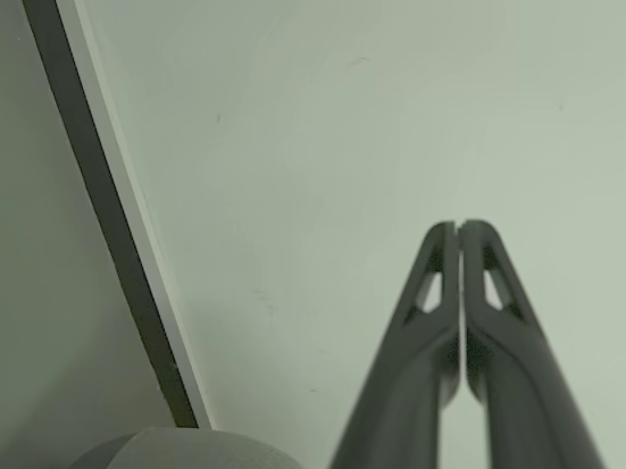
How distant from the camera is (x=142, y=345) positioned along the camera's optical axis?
3.099 feet

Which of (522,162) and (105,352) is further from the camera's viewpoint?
(105,352)

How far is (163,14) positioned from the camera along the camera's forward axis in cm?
64.8

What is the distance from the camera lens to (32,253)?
2.388 ft

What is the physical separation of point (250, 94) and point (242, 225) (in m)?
0.187

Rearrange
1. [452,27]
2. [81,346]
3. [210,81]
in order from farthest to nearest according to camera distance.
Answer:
[81,346] > [210,81] > [452,27]

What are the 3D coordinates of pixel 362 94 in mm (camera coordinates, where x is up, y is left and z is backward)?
(163, -57, -641)

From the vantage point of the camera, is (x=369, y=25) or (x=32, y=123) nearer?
(x=369, y=25)

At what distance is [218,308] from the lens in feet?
2.873

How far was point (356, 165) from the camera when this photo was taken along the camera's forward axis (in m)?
0.693

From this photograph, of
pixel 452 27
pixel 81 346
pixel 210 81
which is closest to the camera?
pixel 452 27

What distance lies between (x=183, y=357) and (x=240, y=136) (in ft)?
1.300

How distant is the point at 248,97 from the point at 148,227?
25.0 cm

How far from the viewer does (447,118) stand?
0.631 metres

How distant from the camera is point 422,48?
0.594 meters

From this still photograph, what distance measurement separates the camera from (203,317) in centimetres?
89.2

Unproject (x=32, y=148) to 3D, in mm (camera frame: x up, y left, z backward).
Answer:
(101, 316, -714)

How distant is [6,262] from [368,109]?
17.01 inches

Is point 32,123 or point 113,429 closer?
point 32,123

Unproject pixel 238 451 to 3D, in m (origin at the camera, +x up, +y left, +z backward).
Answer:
(-0.267, 0.087, -0.740)

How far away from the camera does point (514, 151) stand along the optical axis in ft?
2.072

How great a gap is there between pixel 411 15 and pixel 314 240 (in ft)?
1.072

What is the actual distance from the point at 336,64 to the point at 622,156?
356 millimetres
